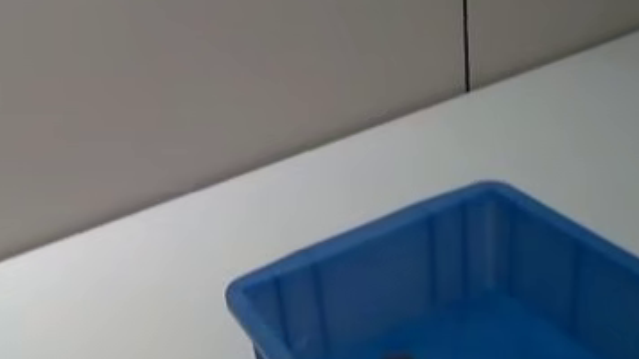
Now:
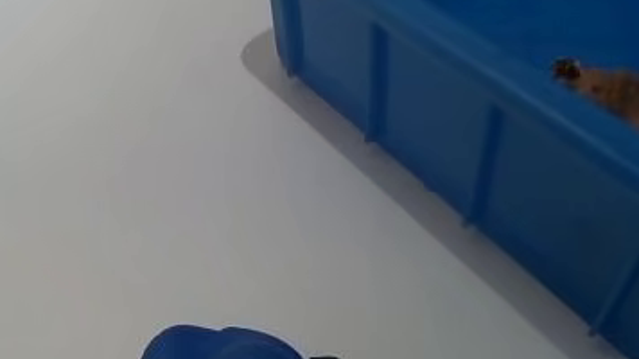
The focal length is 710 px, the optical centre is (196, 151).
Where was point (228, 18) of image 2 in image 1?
[237, 349]
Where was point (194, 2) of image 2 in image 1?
[216, 332]
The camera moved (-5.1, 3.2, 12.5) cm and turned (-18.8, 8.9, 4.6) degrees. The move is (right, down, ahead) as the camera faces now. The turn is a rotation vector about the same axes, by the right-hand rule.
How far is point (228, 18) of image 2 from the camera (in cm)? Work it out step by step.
Same point in image 1: (237, 349)
Lens distortion: small
Without the rotation = (237, 349) rotated by (18.8, -8.9, -4.6) degrees = (132, 112)
Disparity in x = 132 - 228 = -96 px
Pixels from centre = 132 - 196 = -64 px
Depth = (focal length × move right - pixels from centre × move ahead) / disparity = (710 × (-5.1) - (-64) × 12.5) / (-96) = (-3621 - (-800)) / (-96) = -2821 / (-96) = 29.4 cm
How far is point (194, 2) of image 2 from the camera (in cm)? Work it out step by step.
Same point in image 1: (216, 332)
Lens distortion: small
Without the rotation = (216, 332) rotated by (18.8, -8.9, -4.6) degrees = (110, 98)
Disparity in y = 98 - 2 = 96 px
Pixels from centre = 98 - 151 = -53 px
Depth = (focal length × move down - pixels from centre × move ahead) / disparity = (710 × 3.2 - (-53) × 12.5) / 96 = (2272 - (-662.5)) / 96 = 2934.5 / 96 = 30.6 cm
